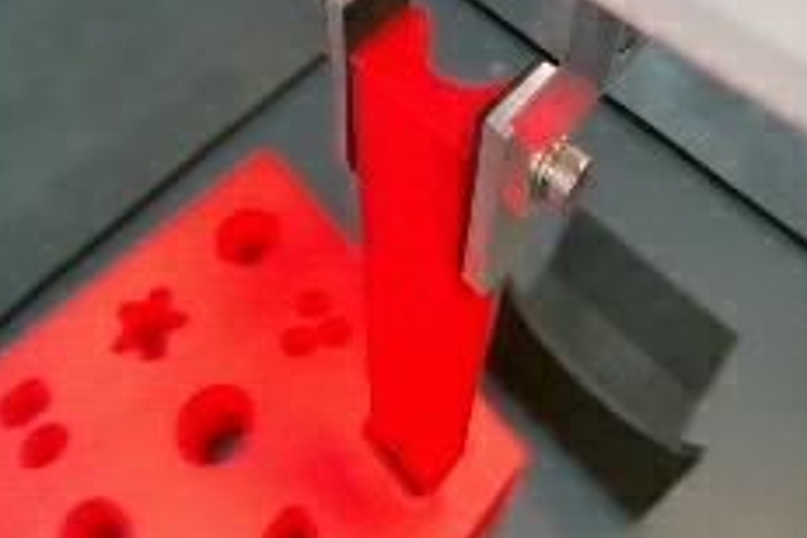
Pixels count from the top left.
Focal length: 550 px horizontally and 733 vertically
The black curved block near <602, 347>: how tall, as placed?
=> 6.3 cm.
